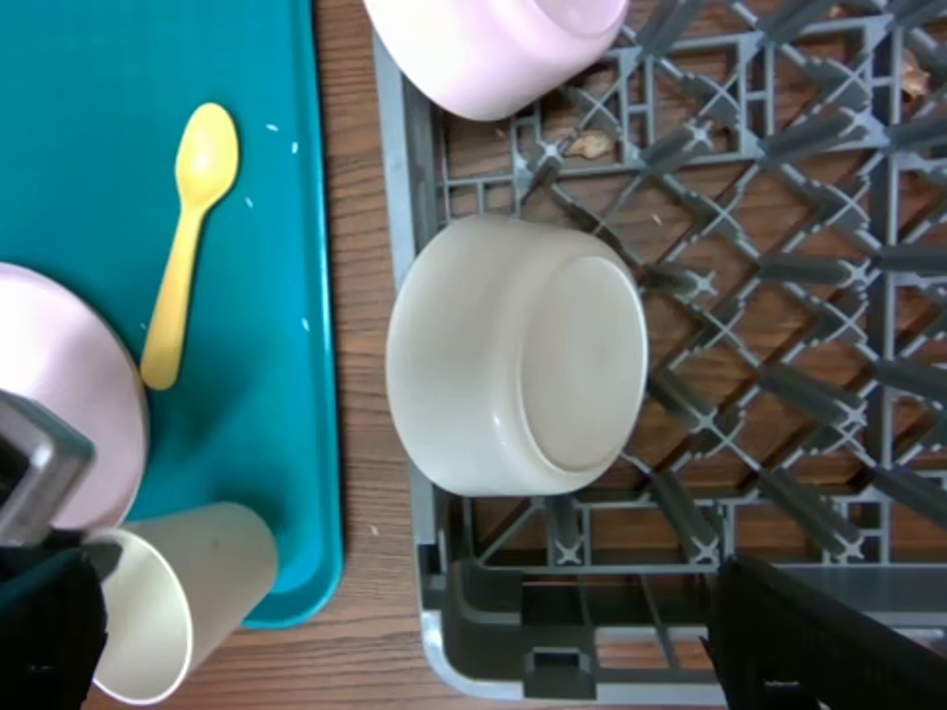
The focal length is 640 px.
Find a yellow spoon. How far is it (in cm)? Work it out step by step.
Pixel: (188, 237)
Opposite edges: (168, 386), (218, 103)
Span in the image = sqrt((218 - 168)^2 + (386 - 103)^2) = 287 px
Actual span ≈ 15.7 cm
Distance from the camera = focal length * actual span / span in the image = 640 * 15.7 / 287 = 35.0 cm
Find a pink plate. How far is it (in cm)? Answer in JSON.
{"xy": [6, 365], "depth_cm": 38.5}
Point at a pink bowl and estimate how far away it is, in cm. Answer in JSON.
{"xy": [490, 50], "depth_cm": 21.7}
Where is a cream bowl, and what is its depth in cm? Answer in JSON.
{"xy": [519, 355], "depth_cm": 21.1}
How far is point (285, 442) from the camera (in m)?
0.368
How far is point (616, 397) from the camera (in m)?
0.245
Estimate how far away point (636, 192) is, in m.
0.313
